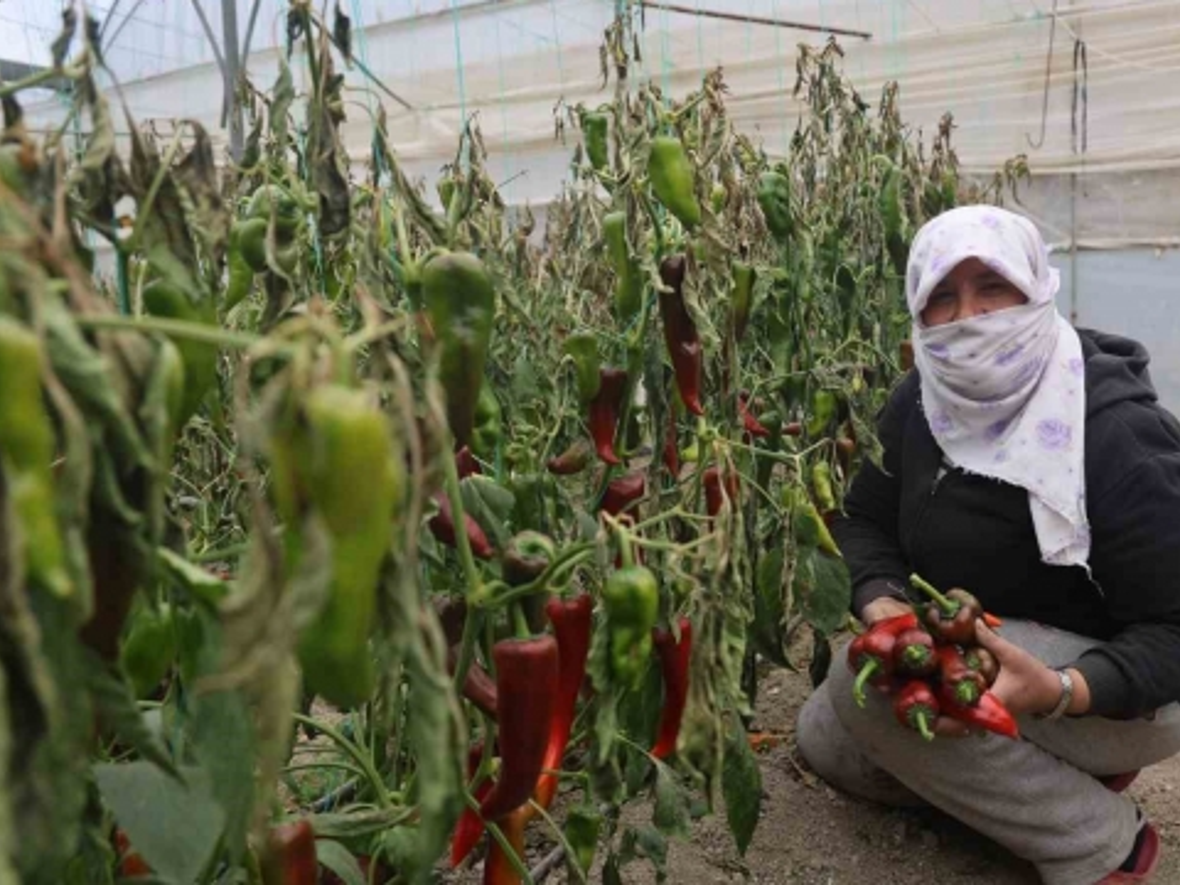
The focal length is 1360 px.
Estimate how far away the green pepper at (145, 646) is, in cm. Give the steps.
Opposite edges: (147, 609), (147, 698)
Real size ~ 6.3 cm
Size in pixels = 698 - 609 = 89 px
Distance from the camera = focal length * real size / size in pixels = 1360 * 6.3 / 89 = 96.3 cm
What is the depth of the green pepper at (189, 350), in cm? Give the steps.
Opposite edges: (155, 280), (193, 413)
Real size ~ 9.0 cm
Size in pixels = sqrt((193 - 155)**2 + (413 - 280)**2) = 138 px
Distance from the camera = focal length * real size / size in pixels = 1360 * 9.0 / 138 = 88.7 cm
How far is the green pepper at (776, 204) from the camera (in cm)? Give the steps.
Opposite edges: (770, 169), (779, 240)
Real size ~ 11.3 cm
Size in pixels = sqrt((779 - 770)**2 + (240 - 169)**2) = 72 px
Distance from the camera = focal length * real size / size in pixels = 1360 * 11.3 / 72 = 213.4 cm
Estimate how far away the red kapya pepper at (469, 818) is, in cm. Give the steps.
Opposite edges: (481, 745), (454, 868)
Real size ~ 13.9 cm
Size in pixels = sqrt((481 - 454)**2 + (868 - 745)**2) = 126 px
Distance from the camera = focal length * real size / size in pixels = 1360 * 13.9 / 126 = 150.0 cm
